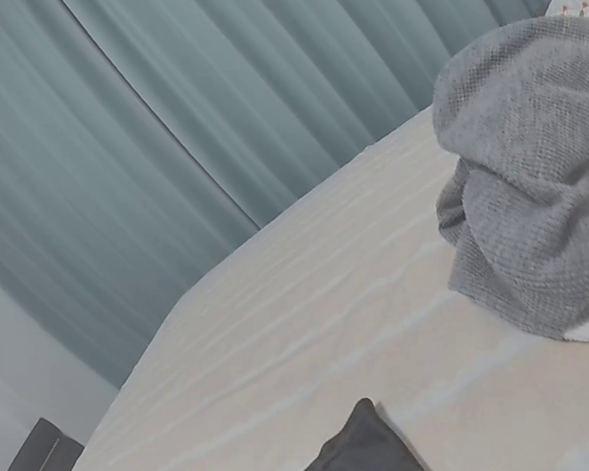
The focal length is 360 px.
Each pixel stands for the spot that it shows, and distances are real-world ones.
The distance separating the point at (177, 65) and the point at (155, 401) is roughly 121.8 cm.
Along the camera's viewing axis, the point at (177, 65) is 137.3 cm out.
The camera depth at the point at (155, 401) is 59.3 cm.
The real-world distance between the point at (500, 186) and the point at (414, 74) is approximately 122.0 cm.
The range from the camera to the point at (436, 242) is 30.9 cm.
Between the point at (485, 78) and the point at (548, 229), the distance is 13.9 cm.
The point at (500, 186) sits 17.5 cm from the camera.
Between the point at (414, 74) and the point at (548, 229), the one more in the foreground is the point at (548, 229).
